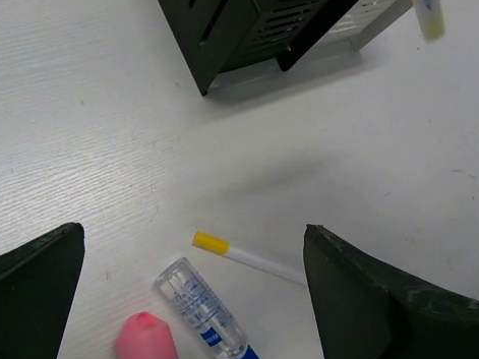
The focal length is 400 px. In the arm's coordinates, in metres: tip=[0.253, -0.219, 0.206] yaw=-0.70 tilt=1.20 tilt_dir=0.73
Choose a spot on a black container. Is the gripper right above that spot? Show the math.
Black container: pixel (244, 3)
Going straight down, the gripper lands at: (119, 272)
Error right in the picture ~ 0.057 m
Error up in the picture ~ 0.178 m
Picture right, in the arm's axes = (cos(yaw), sin(yaw)) = (cos(-0.70), sin(-0.70)) = (0.765, -0.644)
Picture up, in the arm's axes = (-sin(yaw), cos(yaw)) = (0.644, 0.765)
Move = error right * picture right + error up * picture up = 0.057 * (0.765, -0.644) + 0.178 * (0.644, 0.765) = (0.158, 0.099) m
Goal = tip + move = (0.253, -0.219) + (0.158, 0.099) = (0.411, -0.120) m
Distance to move = sqrt(0.158**2 + 0.099**2) = 0.186 m
Lined up (within 0.02 m)? 0.186 >= 0.02, so no
